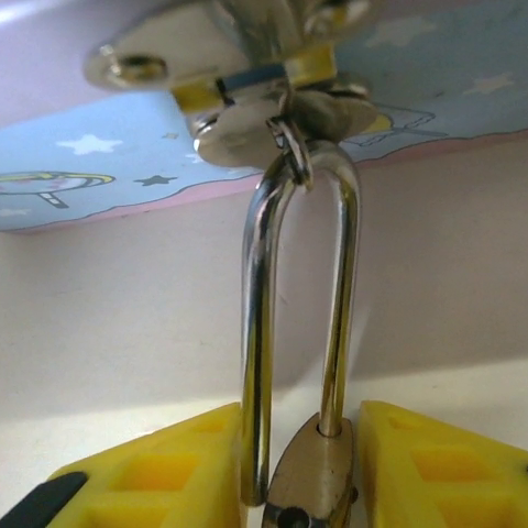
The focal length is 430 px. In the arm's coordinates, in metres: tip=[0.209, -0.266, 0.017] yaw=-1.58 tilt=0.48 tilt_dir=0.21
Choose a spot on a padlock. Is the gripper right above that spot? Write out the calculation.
Padlock: pixel (256, 352)
Going straight down, the gripper lands at: (305, 424)
Gap right in the picture ~ -0.002 m
Gap up in the picture ~ 0.022 m
Picture right, in the arm's axes = (cos(yaw), sin(yaw)) = (cos(-1.58), sin(-1.58)) = (-0.009, -1.000)
Picture up, in the arm's axes = (-sin(yaw), cos(yaw)) = (1.000, -0.009)
Move = gap right * picture right + gap up * picture up = -0.002 * (-0.009, -1.000) + 0.022 * (1.000, -0.009) = (0.022, 0.002) m
Target = tip + move = (0.209, -0.266) + (0.022, 0.002) = (0.231, -0.264) m
Length of the move = sqrt(0.022**2 + 0.002**2) = 0.022 m
Lined up (within 0.02 m)? 0.022 >= 0.02, so no
